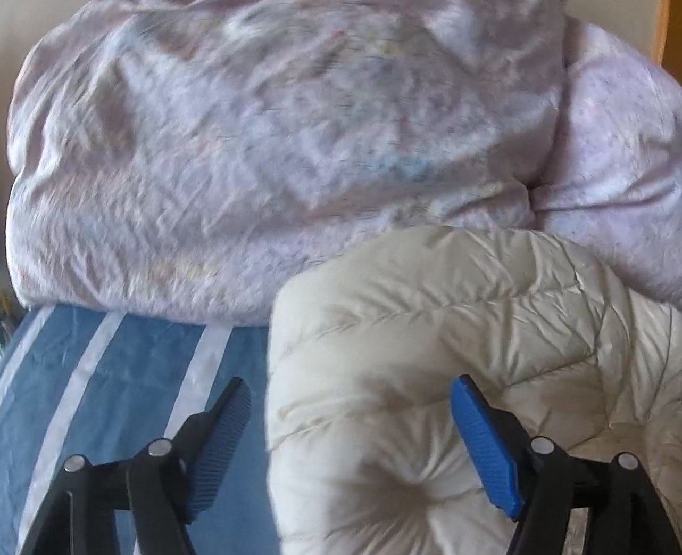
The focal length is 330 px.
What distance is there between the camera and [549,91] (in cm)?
21.4

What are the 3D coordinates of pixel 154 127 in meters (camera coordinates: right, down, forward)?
(-0.156, -0.128, 0.221)

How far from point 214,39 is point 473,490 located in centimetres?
32.4

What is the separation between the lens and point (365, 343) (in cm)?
15.7

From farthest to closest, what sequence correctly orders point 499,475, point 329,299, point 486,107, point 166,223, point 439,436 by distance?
point 166,223 → point 486,107 → point 329,299 → point 439,436 → point 499,475

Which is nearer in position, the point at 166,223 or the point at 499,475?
the point at 499,475

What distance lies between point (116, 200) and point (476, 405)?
310 mm

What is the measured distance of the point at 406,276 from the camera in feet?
0.57

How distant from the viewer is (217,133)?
22.2 centimetres

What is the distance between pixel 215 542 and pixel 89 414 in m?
0.16

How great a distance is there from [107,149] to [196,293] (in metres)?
0.16

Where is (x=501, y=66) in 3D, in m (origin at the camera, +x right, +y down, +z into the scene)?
(0.126, -0.173, 0.200)

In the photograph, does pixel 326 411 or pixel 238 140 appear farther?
pixel 238 140

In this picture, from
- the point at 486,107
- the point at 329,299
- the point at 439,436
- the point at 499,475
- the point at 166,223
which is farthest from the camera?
the point at 166,223

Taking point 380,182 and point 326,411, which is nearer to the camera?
point 326,411

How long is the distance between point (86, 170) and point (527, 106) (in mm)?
397

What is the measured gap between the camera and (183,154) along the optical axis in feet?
0.76

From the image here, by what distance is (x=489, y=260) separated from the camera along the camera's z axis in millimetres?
175

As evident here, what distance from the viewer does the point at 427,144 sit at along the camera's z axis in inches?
8.42

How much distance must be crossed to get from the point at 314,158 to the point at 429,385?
0.561 ft

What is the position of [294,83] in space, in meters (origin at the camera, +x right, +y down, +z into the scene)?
(-0.033, -0.135, 0.197)

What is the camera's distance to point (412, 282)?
172 millimetres

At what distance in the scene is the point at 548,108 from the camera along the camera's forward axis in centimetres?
21.6
